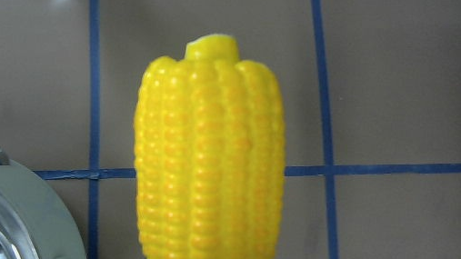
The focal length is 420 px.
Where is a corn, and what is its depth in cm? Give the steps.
Position in the image: (210, 115)
Edges: (137, 191), (282, 191)
Size in pixels = 282 - 137 = 145 px
True size ≈ 4.5 cm
Distance from the camera = focal length × true size / size in pixels = 420 × 4.5 / 145 = 13.0 cm
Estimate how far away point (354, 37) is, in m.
0.444
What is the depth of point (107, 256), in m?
0.420
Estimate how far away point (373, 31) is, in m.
0.445
